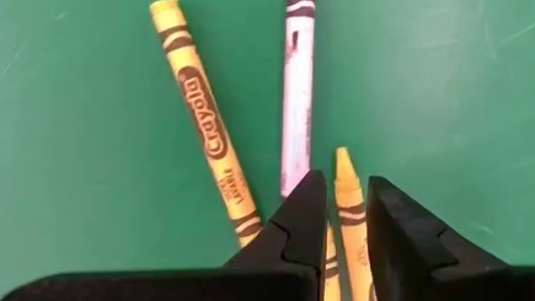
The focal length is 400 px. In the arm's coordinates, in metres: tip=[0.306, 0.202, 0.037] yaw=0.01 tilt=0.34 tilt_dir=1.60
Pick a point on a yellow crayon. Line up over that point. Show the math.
Yellow crayon: at (346, 204)
Going straight down, the gripper lands at: (343, 180)
Error right in the image: about 0.001 m
Error up in the image: about -0.007 m
Image right, in the arm's axes = (cos(yaw), sin(yaw)) = (cos(0.01), sin(0.01)) = (1.000, 0.010)
Image up, in the arm's axes = (-sin(yaw), cos(yaw)) = (-0.010, 1.000)
Move = error right * image right + error up * image up = 0.001 * (1.000, 0.010) + (-0.007) * (-0.010, 1.000) = (0.001, -0.007) m
Goal = tip + move = (0.306, 0.202) + (0.001, -0.007) = (0.307, 0.195) m
Length of the move = sqrt(0.001^2 + (-0.007)^2) = 0.007 m
Lined up already (within 0.02 m)? 0.007 < 0.02, so yes
